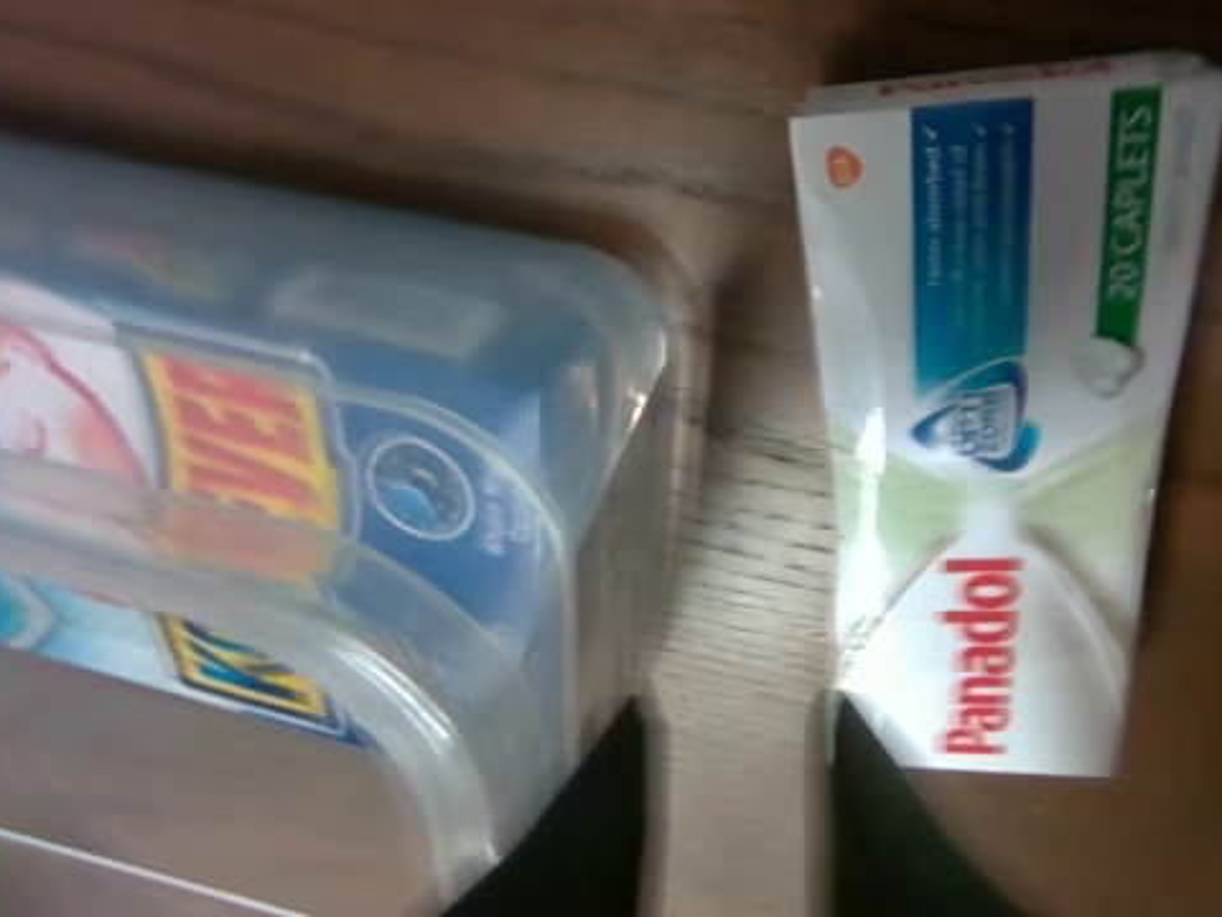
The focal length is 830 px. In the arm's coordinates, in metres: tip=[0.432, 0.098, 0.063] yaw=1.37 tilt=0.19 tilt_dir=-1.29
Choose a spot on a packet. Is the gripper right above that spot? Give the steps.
Packet: pixel (1006, 187)
Spot straight below the gripper: (801, 450)
Gap right in the picture ≈ 0.026 m
Gap up in the picture ≈ 0.055 m
Picture right, in the arm's axes = (cos(yaw), sin(yaw)) = (cos(1.37), sin(1.37)) = (0.199, 0.980)
Picture up, in the arm's axes = (-sin(yaw), cos(yaw)) = (-0.980, 0.199)
Move = gap right × picture right + gap up × picture up = 0.026 × (0.199, 0.980) + 0.055 × (-0.980, 0.199) = (-0.049, 0.036) m
New position = tip + move = (0.432, 0.098) + (-0.049, 0.036) = (0.383, 0.134) m
Distance to move = √((-0.049)² + 0.036²) = 0.061 m
Lined up (within 0.02 m)? 0.061 ≥ 0.02, so no
